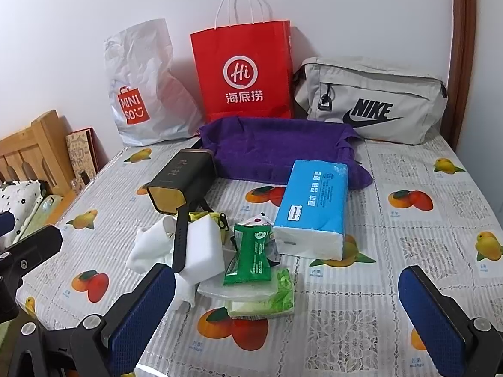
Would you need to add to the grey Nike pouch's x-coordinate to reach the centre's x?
No.
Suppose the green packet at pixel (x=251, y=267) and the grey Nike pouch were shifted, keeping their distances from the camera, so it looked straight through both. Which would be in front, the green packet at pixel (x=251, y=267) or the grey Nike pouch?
The green packet.
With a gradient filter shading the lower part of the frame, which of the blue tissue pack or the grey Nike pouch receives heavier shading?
The blue tissue pack.
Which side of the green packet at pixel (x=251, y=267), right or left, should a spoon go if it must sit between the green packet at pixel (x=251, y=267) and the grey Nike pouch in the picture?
Right.
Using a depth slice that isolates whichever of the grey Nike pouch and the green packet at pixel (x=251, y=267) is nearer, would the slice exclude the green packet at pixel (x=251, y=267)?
No.
